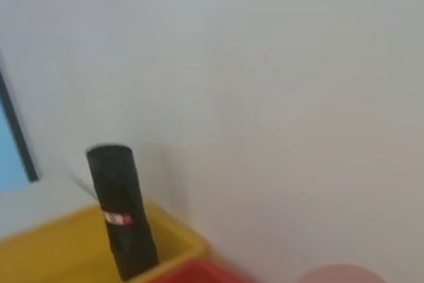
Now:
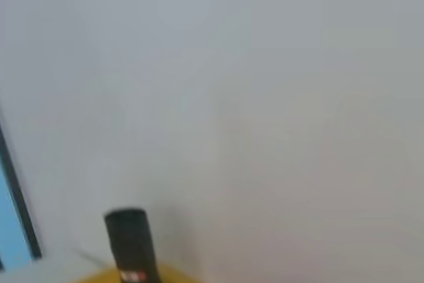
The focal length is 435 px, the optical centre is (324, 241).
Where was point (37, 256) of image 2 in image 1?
[33, 176]
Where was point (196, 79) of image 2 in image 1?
[186, 3]
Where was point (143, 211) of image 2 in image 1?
[129, 149]
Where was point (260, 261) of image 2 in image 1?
[251, 216]
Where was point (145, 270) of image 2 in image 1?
[131, 213]
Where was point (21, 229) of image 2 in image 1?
[14, 147]
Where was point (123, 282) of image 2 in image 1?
[108, 224]
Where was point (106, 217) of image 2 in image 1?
[89, 153]
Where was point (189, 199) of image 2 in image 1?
[180, 140]
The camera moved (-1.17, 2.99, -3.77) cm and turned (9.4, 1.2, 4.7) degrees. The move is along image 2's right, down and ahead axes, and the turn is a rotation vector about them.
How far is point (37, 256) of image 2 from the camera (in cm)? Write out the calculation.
Same point in image 1: (33, 176)
Lens distortion: too large to triangulate
Estimated depth ≈ 91.8 cm
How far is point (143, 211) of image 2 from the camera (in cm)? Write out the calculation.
Same point in image 1: (129, 149)
Lens distortion: small
With the camera's turn undone = (129, 149) rotated by (-9.4, -1.2, -4.7) degrees = (118, 237)
Disparity in y = 237 - 211 = 26 px
Pixels from centre = 237 - 241 = -4 px
Depth = (focal length × move down - pixels from centre × move ahead) / disparity = (435 × 2.99 - (-4) × (-3.77)) / 26 = (1300.65 - 15.08) / 26 = 1285.57 / 26 = 49.4 cm
